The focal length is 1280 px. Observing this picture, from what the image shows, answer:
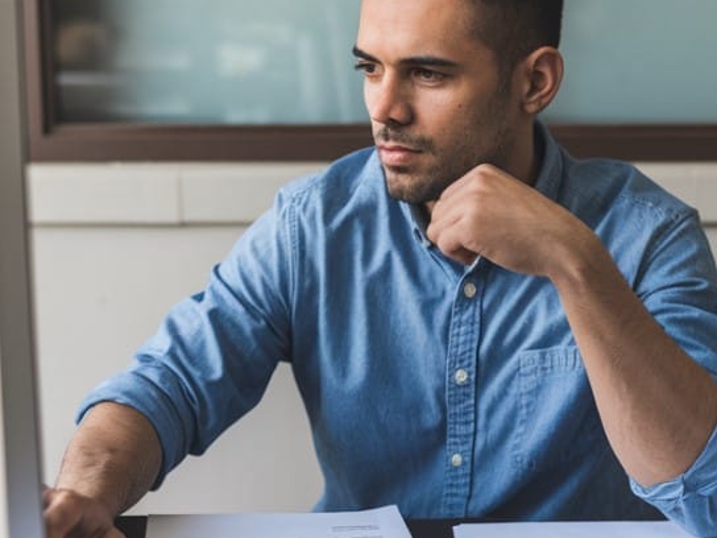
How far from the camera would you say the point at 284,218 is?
1.59 meters

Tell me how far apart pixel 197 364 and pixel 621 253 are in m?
0.52

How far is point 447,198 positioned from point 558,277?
0.14m

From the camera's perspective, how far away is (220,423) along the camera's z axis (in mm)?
1522

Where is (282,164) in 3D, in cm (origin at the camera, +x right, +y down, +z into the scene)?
(-14, -19, 235)

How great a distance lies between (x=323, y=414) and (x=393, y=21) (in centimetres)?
48

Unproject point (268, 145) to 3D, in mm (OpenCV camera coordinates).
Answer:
(-164, -225, 2363)

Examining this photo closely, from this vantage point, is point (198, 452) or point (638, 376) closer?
point (638, 376)

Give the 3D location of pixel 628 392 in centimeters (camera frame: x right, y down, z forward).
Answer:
(26, 12, 122)

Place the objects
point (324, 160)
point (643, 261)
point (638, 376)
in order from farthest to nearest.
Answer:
1. point (324, 160)
2. point (643, 261)
3. point (638, 376)

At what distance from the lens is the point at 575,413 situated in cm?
145

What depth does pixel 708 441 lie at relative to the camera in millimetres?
1214

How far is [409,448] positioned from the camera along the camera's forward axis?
152 cm

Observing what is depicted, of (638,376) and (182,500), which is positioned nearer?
(638,376)

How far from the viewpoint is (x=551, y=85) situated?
160 cm

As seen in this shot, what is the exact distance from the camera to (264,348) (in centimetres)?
157

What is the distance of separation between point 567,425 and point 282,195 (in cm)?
46

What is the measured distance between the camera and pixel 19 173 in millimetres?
714

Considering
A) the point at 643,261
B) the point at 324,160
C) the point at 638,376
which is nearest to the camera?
the point at 638,376

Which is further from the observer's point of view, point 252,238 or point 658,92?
point 658,92

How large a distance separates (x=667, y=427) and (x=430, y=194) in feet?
1.44

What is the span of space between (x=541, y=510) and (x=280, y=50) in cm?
122

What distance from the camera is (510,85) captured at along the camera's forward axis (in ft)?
5.12
